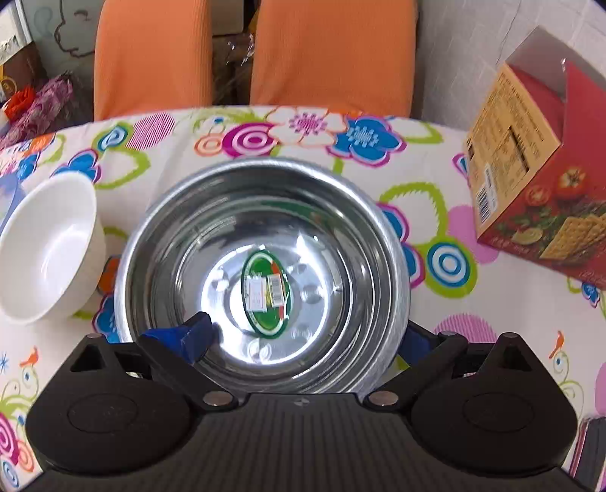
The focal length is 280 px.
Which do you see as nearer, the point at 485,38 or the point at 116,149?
the point at 116,149

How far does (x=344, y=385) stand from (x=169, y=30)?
0.73m

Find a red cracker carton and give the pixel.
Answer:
[545,182]

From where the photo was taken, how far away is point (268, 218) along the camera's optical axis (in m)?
0.15

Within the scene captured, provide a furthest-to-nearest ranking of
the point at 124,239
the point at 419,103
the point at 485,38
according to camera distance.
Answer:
the point at 419,103 → the point at 485,38 → the point at 124,239

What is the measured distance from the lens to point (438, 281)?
179mm

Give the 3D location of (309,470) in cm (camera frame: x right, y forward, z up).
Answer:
(0.1, 3.6, -3.7)

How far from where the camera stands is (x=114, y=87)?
547 mm

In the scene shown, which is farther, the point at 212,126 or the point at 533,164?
the point at 212,126

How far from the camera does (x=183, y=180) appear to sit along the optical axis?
14.8 cm

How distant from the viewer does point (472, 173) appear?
0.22 meters

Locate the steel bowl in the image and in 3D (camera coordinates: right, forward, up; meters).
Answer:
(261, 273), at (-0.021, 0.145, -0.013)

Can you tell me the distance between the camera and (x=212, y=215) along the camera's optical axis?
150 mm

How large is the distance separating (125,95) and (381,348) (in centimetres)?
83.0

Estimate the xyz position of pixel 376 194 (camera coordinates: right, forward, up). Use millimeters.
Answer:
(56, 211, 41)

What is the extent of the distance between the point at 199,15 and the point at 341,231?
24.55 inches

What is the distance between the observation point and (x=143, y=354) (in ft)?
0.24

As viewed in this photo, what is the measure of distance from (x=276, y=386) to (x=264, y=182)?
0.353ft

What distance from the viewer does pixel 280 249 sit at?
0.495ft
